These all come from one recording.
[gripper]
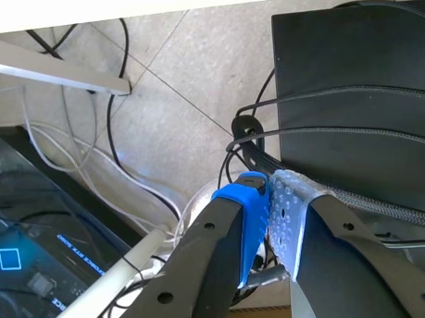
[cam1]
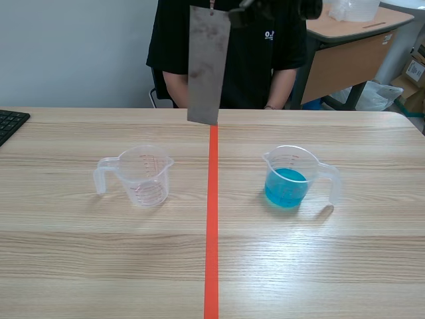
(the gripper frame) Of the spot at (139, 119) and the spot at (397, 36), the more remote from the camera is the spot at (139, 119).
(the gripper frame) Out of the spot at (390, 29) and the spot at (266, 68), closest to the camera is the spot at (390, 29).
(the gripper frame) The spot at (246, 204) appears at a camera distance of 9.9 centimetres.
